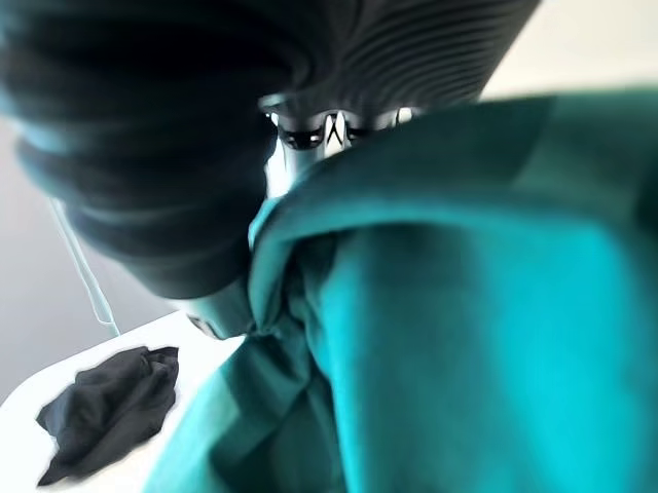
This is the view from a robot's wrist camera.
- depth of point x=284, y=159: 11.8 centimeters.
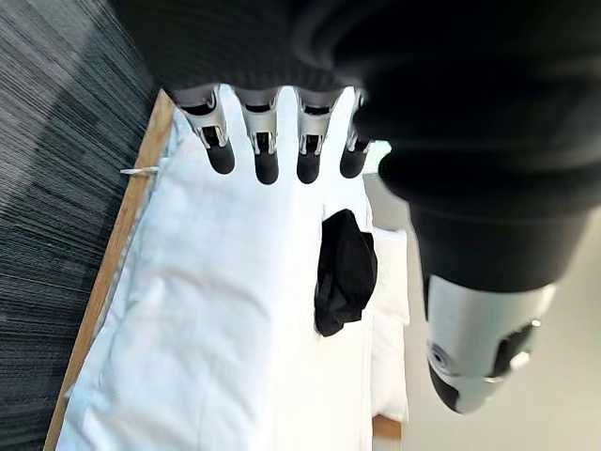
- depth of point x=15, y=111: 55.2 centimeters.
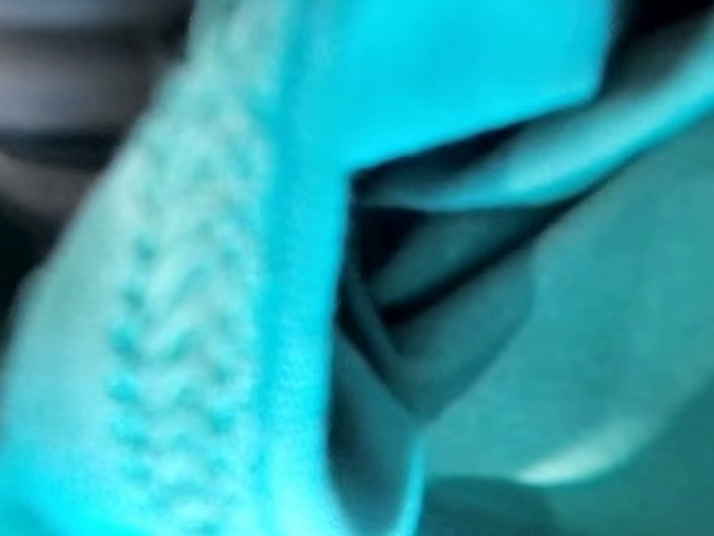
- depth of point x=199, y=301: 4.5 centimeters.
